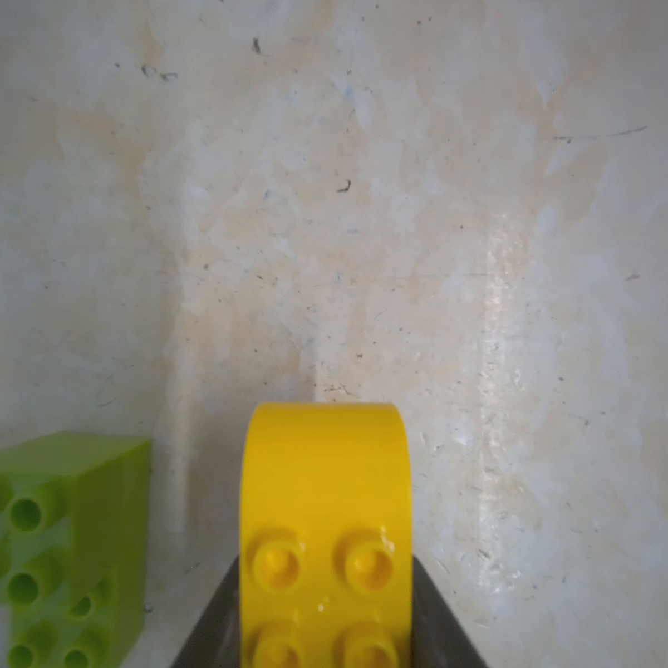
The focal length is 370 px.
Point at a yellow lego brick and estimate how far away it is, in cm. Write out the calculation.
Position in the image: (327, 462)
Opposite edges: (240, 535), (411, 535)
Apparent size = 411 − 240 = 171 px
Real size ≈ 2.9 cm
Distance = focal length × real size / apparent size = 370 × 2.9 / 171 = 6.3 cm
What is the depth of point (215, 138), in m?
0.12
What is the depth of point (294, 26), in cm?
11.8
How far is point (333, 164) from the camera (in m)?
0.12
